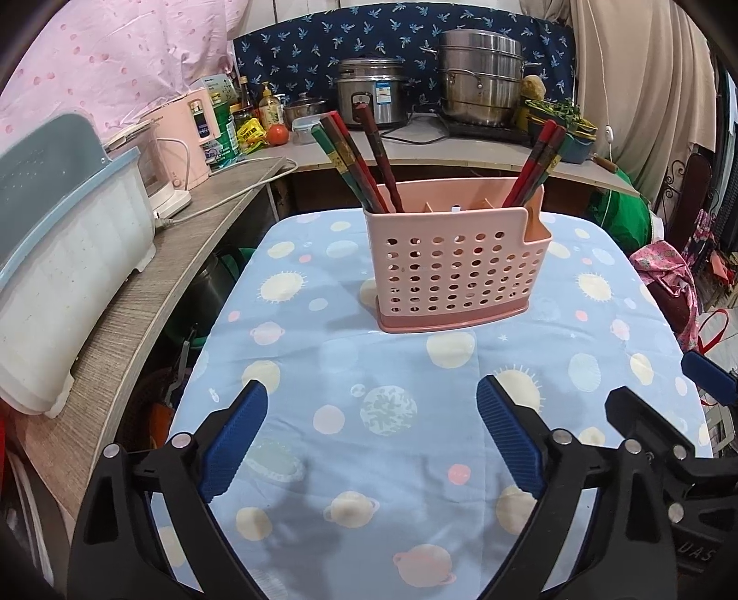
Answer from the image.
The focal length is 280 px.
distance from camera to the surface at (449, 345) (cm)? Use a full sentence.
Looking through the camera, the surface at (449, 345) is about 28.7 centimeters away.
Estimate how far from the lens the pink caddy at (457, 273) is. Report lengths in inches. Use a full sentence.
In this image, the depth of the pink caddy at (457, 273) is roughly 9.9 inches.
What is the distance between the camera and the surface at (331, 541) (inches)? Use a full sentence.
The surface at (331, 541) sits 6.5 inches from the camera.
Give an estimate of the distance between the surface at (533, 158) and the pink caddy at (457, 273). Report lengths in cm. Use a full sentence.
In the real scene, the surface at (533, 158) and the pink caddy at (457, 273) are separated by 12.4 centimeters, point to point.
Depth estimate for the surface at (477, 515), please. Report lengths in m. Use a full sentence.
The depth of the surface at (477, 515) is 0.169 meters.
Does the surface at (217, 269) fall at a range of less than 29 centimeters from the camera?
no
